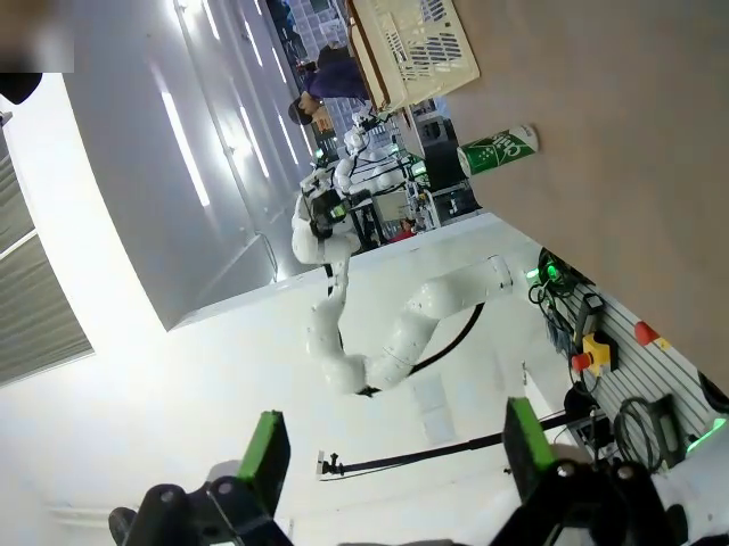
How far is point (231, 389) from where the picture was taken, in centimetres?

231.9 centimetres

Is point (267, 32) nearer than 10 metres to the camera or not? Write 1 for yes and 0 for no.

1

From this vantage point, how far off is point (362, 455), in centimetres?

251.3 centimetres

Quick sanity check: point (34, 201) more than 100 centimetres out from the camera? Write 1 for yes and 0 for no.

1

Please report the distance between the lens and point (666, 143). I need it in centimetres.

29.2 centimetres

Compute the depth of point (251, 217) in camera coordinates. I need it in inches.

155.3 inches

